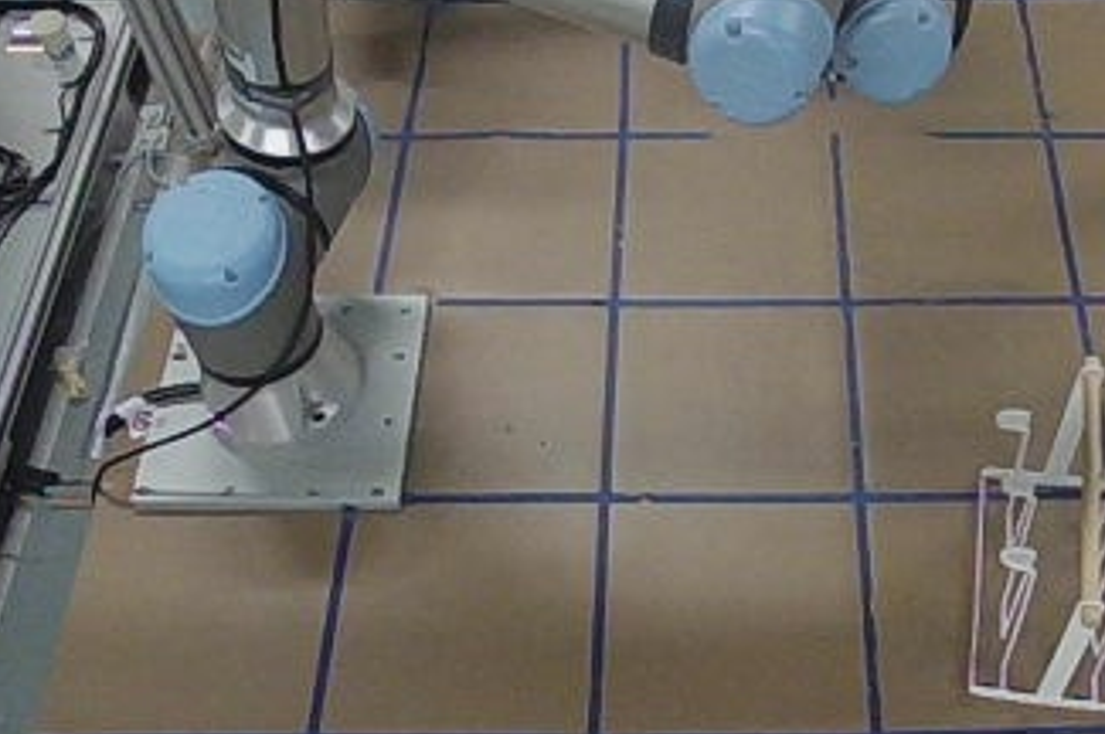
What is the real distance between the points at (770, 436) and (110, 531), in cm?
62.3
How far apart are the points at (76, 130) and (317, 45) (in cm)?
168.4
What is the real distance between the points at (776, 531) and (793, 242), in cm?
36.1
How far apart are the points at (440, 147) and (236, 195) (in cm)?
41.2
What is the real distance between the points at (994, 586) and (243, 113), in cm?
76.2
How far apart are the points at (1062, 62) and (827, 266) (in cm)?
42.9
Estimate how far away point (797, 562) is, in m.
1.15
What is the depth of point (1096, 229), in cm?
134.5
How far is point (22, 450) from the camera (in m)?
2.15
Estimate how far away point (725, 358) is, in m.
1.26
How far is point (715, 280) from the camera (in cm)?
131.2
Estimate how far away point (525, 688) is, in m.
1.08
